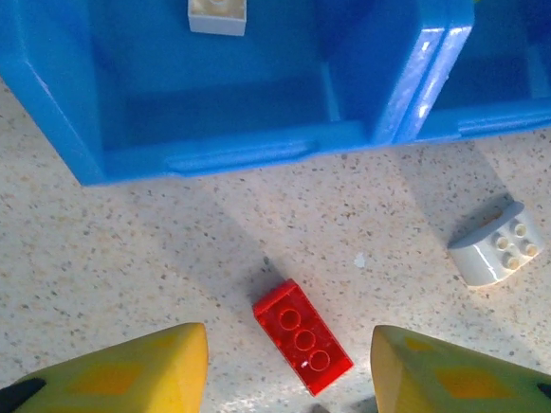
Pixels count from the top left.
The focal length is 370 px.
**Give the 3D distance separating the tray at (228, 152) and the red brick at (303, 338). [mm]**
119 millimeters.

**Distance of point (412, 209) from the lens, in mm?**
251 millimeters.

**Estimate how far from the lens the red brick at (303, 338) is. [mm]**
220 millimeters.

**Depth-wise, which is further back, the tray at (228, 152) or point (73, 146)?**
The tray at (228, 152).

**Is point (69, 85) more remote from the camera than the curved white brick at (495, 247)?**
Nope.

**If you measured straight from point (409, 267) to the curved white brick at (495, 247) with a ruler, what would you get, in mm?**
56 millimeters.

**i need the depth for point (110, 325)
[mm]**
224 millimeters.

